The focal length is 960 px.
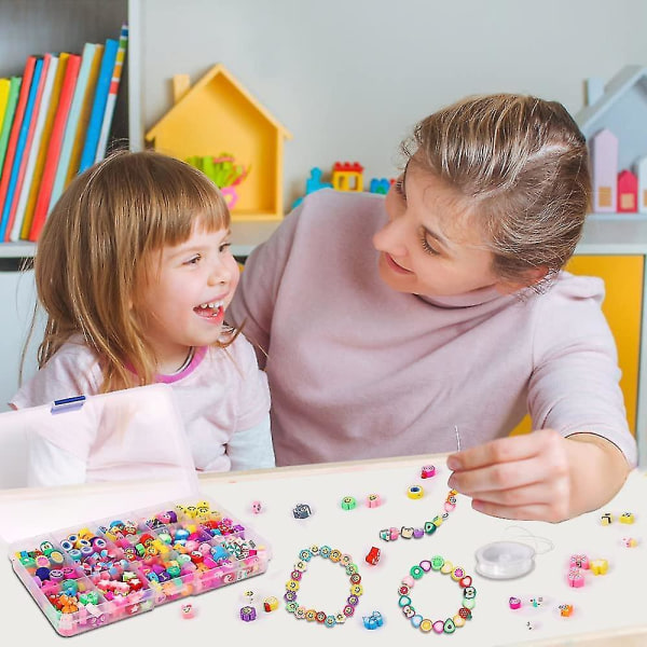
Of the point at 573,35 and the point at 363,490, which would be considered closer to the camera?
the point at 363,490

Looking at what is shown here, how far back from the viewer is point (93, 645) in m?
0.65

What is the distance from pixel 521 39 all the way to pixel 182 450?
1966 millimetres

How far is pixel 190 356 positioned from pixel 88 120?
930mm

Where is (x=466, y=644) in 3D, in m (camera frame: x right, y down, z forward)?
(0.10, 0.22, 0.65)

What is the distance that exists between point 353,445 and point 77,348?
43 centimetres

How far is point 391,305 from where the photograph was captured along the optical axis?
1.32 m

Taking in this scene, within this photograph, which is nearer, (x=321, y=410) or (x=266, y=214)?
(x=321, y=410)

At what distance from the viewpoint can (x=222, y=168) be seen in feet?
7.42

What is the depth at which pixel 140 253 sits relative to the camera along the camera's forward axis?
1.12 meters

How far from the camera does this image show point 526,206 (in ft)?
3.55

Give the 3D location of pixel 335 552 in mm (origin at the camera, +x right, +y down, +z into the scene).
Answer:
(10, 184, 770)

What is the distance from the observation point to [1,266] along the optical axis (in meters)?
1.98

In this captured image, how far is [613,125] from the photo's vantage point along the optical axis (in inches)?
98.5

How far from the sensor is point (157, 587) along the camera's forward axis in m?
0.70

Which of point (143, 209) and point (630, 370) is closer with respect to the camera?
point (143, 209)

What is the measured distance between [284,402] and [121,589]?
0.70m

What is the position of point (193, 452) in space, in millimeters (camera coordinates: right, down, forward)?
(-159, 158, 1176)

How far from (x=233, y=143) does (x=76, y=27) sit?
0.46 meters

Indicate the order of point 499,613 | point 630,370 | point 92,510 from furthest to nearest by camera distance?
point 630,370 > point 92,510 > point 499,613

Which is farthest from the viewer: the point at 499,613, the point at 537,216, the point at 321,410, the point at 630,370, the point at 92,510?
the point at 630,370

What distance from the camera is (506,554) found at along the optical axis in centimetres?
77

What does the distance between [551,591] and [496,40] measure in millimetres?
2039
